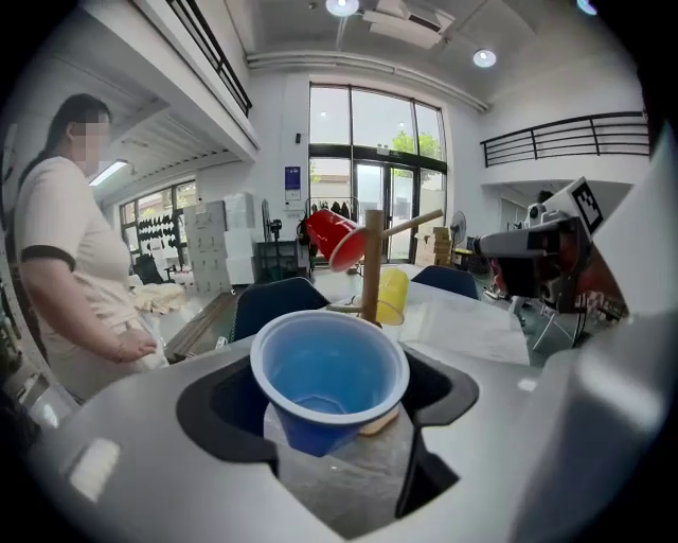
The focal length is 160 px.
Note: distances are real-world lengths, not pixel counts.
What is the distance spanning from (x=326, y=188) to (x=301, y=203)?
69.8cm

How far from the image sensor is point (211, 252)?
2559mm

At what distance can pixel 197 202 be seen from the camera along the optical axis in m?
2.62

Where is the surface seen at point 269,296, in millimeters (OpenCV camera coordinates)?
(-243, 112, 576)

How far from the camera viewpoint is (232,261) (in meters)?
2.59

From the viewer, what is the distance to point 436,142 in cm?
317.7

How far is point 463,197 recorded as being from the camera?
331.5 cm

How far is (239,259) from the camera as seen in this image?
260.1cm

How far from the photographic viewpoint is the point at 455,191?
10.706ft

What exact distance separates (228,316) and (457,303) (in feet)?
8.24

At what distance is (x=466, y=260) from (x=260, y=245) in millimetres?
4466

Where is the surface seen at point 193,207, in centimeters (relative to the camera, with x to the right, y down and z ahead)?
(-259.2, -110.4, 228.0)

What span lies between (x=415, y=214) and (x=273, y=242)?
133.48 inches

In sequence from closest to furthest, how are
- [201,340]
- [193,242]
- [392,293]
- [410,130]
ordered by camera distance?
[392,293] < [201,340] < [193,242] < [410,130]

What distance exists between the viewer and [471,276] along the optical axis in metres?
0.71

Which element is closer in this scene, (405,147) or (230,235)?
(230,235)

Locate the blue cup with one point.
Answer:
[328, 377]

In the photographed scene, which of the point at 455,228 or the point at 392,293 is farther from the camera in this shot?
the point at 455,228
